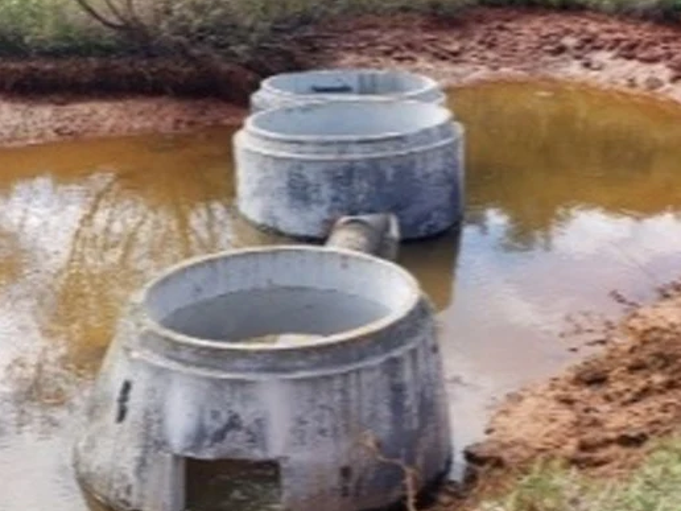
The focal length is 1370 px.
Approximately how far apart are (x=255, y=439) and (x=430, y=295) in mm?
4304

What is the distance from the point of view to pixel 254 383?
691 centimetres

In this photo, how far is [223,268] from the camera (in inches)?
330

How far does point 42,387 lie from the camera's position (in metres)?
9.30

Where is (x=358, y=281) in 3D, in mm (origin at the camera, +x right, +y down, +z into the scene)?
(111, 163, 8442)

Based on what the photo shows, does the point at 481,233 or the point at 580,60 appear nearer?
the point at 481,233

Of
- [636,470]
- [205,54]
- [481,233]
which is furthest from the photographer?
[205,54]

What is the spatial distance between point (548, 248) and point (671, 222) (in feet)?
4.96

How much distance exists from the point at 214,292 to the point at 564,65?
1136cm

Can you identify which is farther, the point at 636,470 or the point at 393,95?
the point at 393,95

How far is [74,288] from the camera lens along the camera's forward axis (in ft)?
37.2

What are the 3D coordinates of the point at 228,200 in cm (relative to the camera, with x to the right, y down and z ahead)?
(-110, -55, 1349)

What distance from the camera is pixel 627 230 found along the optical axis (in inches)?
502

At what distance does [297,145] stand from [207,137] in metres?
4.27

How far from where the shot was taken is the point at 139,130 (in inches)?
628

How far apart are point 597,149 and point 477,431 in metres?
7.59

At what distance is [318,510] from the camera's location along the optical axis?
7.13 meters

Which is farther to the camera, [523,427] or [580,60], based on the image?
[580,60]

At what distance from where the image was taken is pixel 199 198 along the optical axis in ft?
44.7

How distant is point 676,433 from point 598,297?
354 centimetres

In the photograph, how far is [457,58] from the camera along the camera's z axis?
61.9 ft

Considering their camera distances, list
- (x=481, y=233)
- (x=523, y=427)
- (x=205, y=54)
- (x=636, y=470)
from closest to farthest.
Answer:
1. (x=636, y=470)
2. (x=523, y=427)
3. (x=481, y=233)
4. (x=205, y=54)

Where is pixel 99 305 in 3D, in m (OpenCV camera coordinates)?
(-1.92, 0.40, 10.94)
